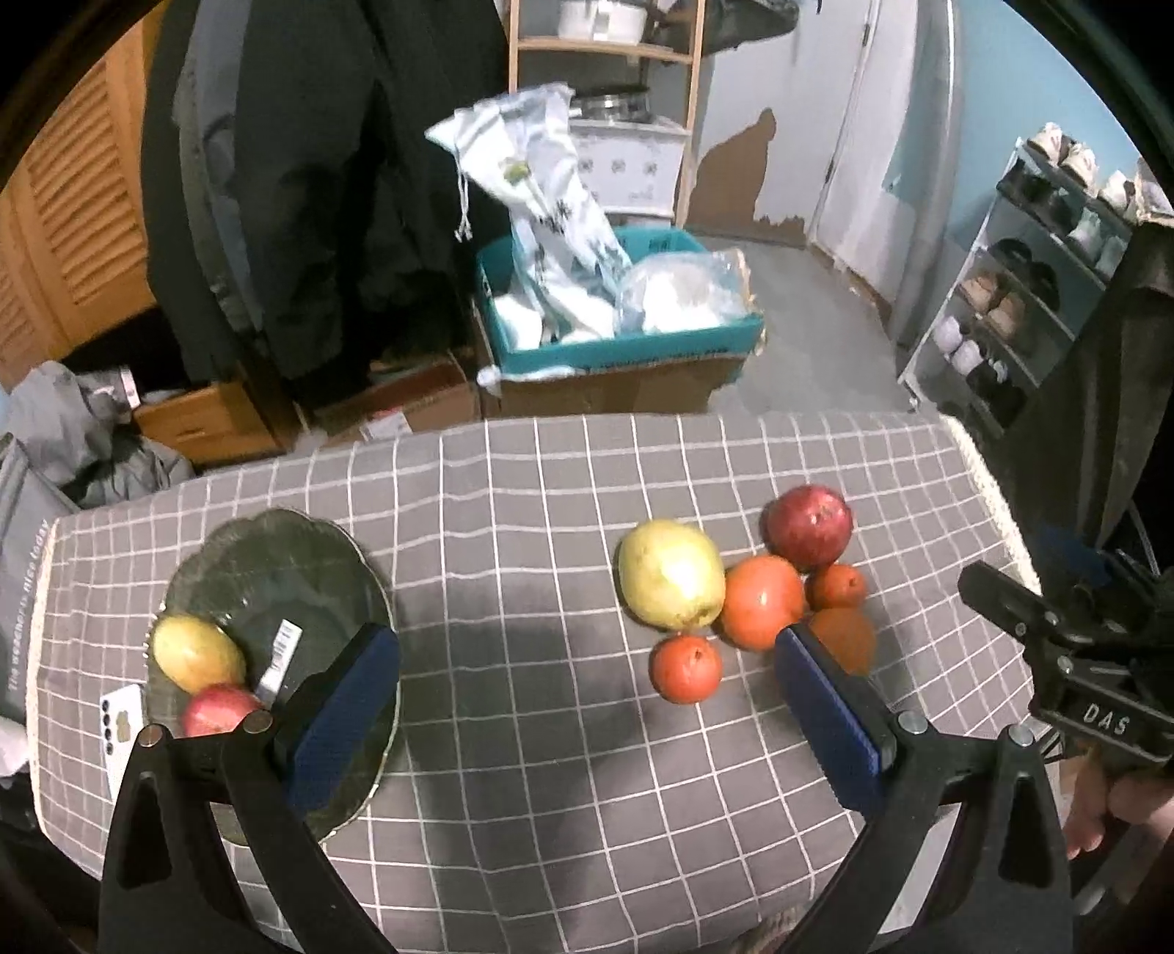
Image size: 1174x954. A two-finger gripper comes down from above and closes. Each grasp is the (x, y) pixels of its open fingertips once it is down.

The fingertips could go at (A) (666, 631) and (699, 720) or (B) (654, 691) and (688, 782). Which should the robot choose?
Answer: A

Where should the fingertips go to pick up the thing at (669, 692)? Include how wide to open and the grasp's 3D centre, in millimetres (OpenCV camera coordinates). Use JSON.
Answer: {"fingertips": [[650, 638], [713, 712]], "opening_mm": 68, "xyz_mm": [65, 119, 277]}

